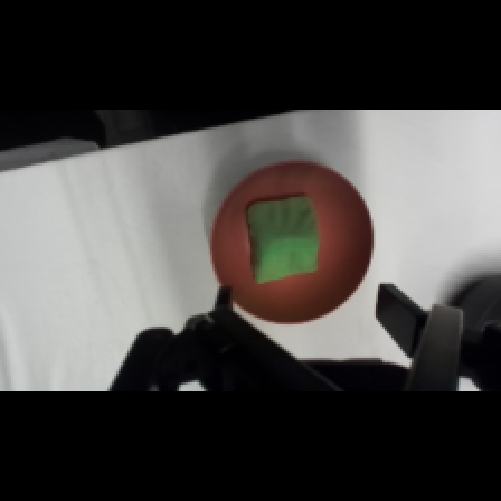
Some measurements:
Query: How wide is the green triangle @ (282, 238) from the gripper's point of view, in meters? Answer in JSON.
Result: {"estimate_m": 0.073}
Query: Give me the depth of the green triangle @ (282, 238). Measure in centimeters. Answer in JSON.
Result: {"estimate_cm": 30.1}
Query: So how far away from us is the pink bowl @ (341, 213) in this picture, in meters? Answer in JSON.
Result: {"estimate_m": 0.312}
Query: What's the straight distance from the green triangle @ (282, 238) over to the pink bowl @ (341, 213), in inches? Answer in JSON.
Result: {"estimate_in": 3.0}
